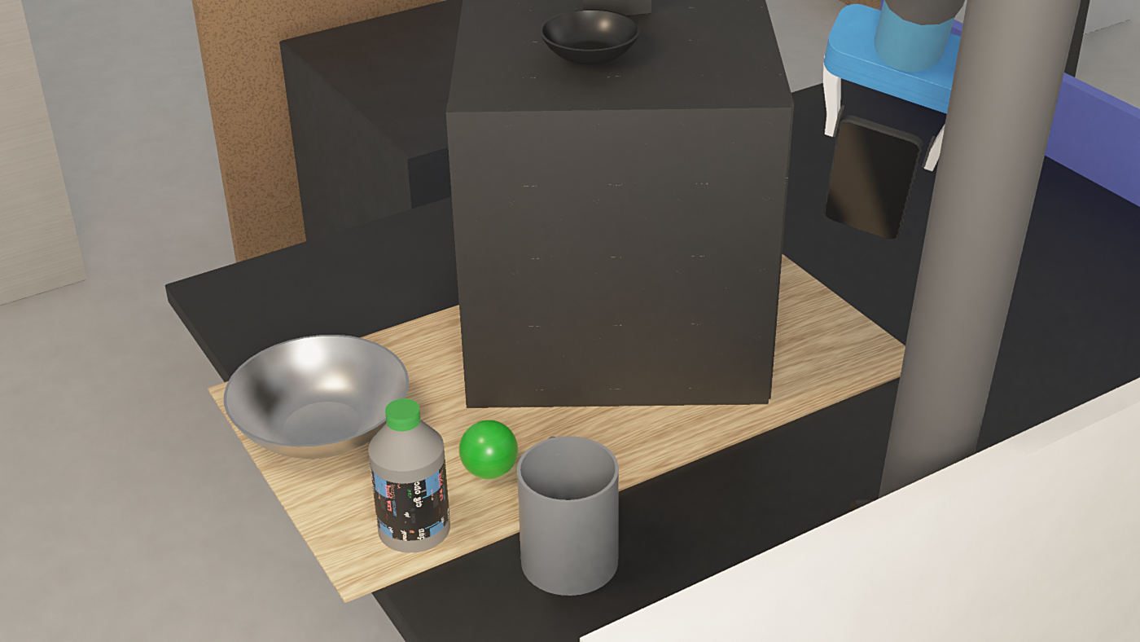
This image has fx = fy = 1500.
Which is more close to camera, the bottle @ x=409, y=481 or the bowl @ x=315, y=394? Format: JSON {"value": "bottle"}
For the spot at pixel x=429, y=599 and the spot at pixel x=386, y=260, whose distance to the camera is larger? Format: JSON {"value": "spot at pixel x=386, y=260"}
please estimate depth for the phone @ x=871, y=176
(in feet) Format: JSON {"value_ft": 4.4}
